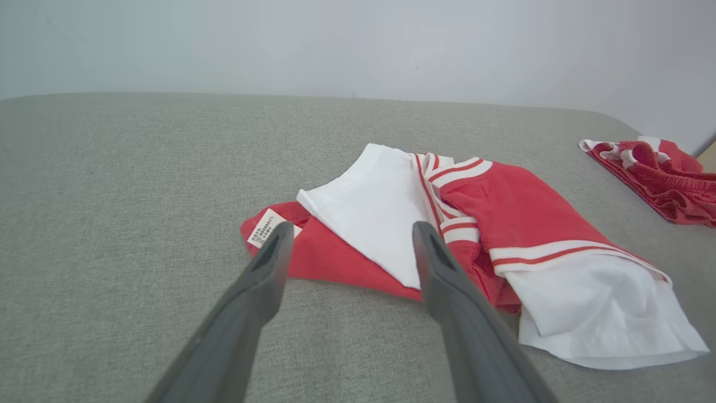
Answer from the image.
Kindly provide the distance between pixel column 73, row 226 and pixel column 263, row 176.
(A) 25.9 cm
(B) 13.2 cm
-> B
Determine whether pixel column 292, row 298 or pixel column 263, row 176 is closer to the camera.
(A) pixel column 263, row 176
(B) pixel column 292, row 298
-> B
Not the pixel distance, the real one: how far is pixel column 339, row 395 from pixel column 292, row 298?
(A) 5.8 cm
(B) 2.9 cm
(C) 1.5 cm
(D) 11.6 cm
-> A
Would you say pixel column 73, row 226 sits under 10 cm away from the camera?
(A) No
(B) Yes
-> A
which one closer to camera, pixel column 449, row 139 or pixel column 573, row 349?
(A) pixel column 573, row 349
(B) pixel column 449, row 139
-> A
Let me know the depth of pixel column 121, row 120.
(A) 27.7 cm
(B) 15.8 cm
-> A
